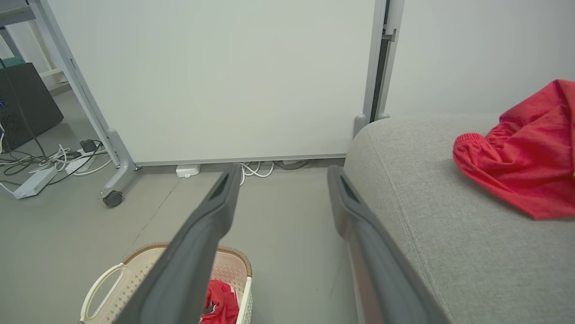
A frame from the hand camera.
The range from the camera to the garment near (521,153) is 10 inches.
How much farther pixel (44,86) is than pixel (421,77) from the camera: 36 inches.
From pixel (421,77) to the garment near (521,153) it is 21 inches.
The camera's distance to pixel (249,108) comes out to 30 inches.
